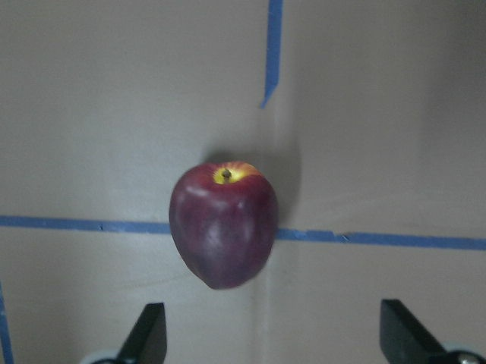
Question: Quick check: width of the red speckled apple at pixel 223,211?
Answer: about 0.072 m

